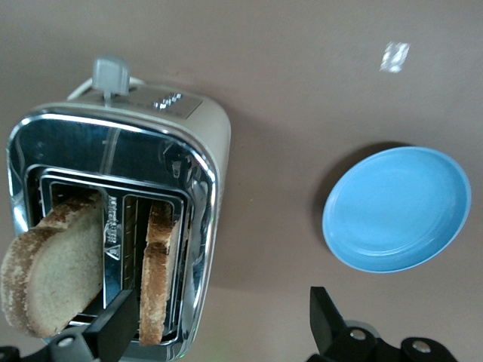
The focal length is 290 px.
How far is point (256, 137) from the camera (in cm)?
37.8
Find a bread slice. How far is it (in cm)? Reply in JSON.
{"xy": [50, 274], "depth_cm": 20.2}
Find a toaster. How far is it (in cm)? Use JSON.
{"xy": [138, 142], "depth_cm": 19.2}
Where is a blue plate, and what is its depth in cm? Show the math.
Location: (398, 207)
Edge pixels: (326, 241), (466, 177)
Apparent size = √((466 − 326)² + (241 − 177)²) = 154 px
Actual size ≈ 20.0 cm
Distance = focal length × actual size / apparent size = 290 × 20.0 / 154 = 37.7 cm
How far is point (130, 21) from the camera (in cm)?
32.3
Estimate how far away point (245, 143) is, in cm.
38.1
